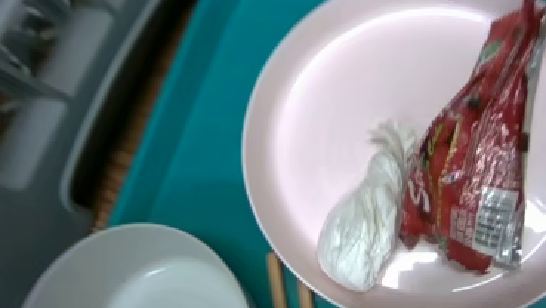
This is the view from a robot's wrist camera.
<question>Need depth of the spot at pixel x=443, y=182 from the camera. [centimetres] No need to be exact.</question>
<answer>about 22 centimetres</answer>
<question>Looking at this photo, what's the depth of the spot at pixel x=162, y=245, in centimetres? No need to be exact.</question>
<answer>about 25 centimetres</answer>
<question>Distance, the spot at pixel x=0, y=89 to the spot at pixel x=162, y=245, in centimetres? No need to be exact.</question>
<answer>about 10 centimetres</answer>
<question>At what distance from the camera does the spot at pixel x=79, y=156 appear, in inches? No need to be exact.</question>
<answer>about 11 inches</answer>
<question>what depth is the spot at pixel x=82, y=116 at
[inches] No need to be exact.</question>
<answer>about 11 inches</answer>
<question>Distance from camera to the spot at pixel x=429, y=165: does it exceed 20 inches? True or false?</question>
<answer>false</answer>
